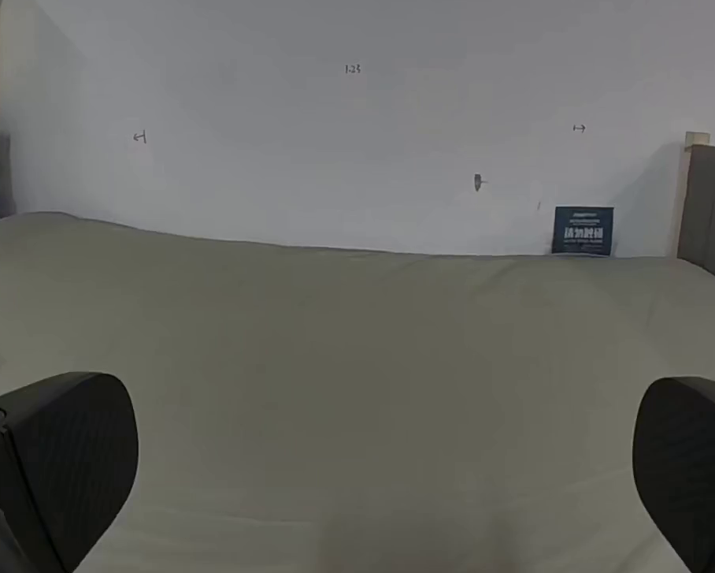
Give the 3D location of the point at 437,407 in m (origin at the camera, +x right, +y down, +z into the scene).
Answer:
(0.098, 0.157, 0.561)

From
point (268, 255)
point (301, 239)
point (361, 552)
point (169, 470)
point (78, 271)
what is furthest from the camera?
point (301, 239)

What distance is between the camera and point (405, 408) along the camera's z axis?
0.56 metres

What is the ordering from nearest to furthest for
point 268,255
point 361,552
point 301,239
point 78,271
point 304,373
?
point 361,552, point 304,373, point 78,271, point 268,255, point 301,239

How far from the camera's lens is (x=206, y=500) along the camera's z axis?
40.8 cm

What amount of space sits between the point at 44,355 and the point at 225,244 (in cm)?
63.8

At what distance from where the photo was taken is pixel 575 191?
3.578 ft

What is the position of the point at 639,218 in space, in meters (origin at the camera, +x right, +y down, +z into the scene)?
(0.794, -0.150, 1.095)

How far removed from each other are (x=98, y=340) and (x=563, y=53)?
1.20 m

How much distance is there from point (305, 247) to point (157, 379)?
0.66m

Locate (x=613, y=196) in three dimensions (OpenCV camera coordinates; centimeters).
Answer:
(70.2, -21.4, 108.2)

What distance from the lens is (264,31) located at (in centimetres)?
102.3

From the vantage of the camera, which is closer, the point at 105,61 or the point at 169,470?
the point at 169,470

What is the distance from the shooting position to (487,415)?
540 millimetres

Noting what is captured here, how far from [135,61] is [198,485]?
3.871 ft

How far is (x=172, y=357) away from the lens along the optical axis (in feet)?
2.09

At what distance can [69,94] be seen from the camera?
1.16m

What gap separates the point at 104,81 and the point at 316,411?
1189 millimetres

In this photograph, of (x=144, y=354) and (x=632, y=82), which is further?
(x=632, y=82)

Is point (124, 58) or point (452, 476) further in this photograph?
point (124, 58)

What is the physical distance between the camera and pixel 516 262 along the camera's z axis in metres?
1.06

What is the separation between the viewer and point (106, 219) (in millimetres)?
1299

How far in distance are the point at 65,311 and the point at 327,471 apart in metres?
0.56
